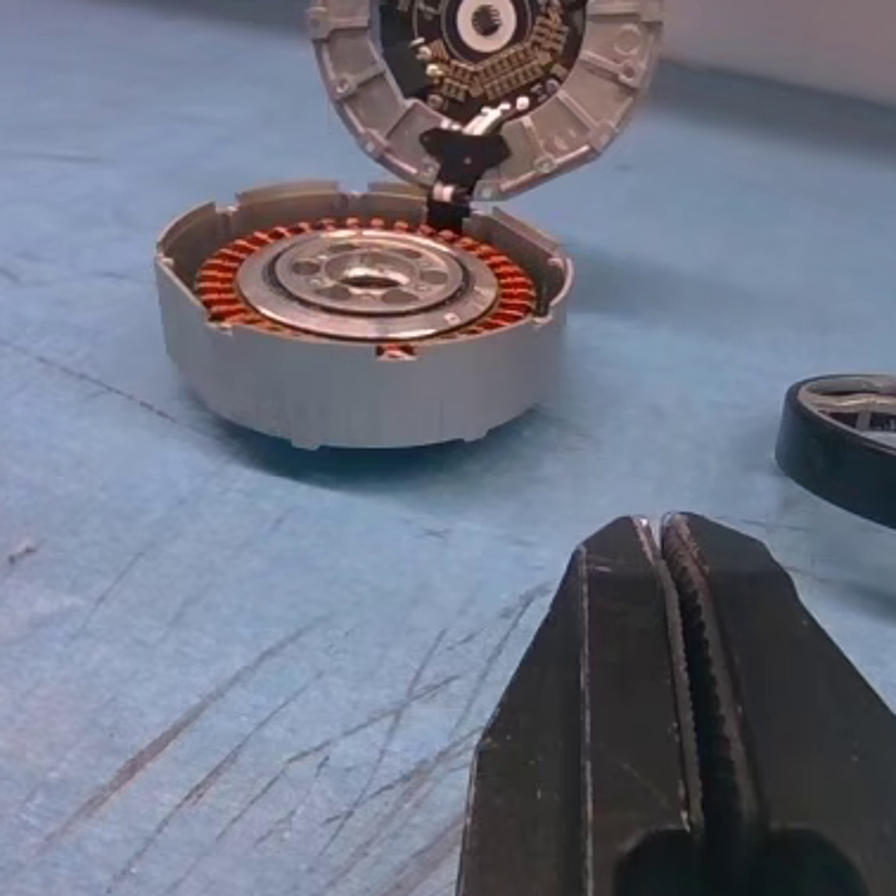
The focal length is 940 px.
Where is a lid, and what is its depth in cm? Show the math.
Pixel: (487, 17)
Endpoints: (311, 35), (660, 35)
Apparent size = 660 - 311 = 349 px
True size ≈ 8.9 cm
Distance from the camera = focal length · true size / apparent size = 940 · 8.9 / 349 = 24.0 cm
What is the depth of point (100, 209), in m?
0.295
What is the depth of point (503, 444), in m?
0.219
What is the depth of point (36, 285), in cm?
25.0
